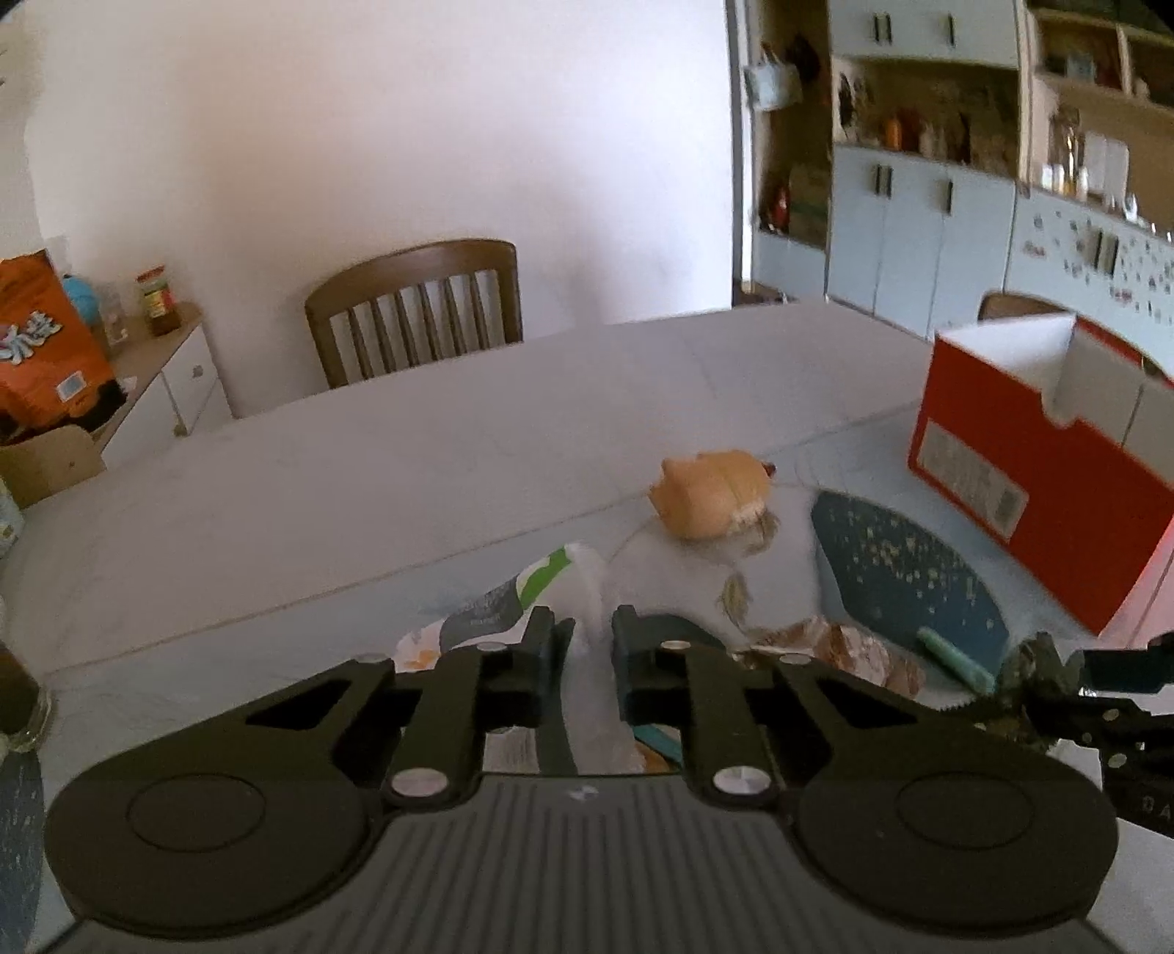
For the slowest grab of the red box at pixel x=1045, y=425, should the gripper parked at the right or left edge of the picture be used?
left
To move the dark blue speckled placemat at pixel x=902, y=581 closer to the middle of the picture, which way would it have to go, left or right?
left
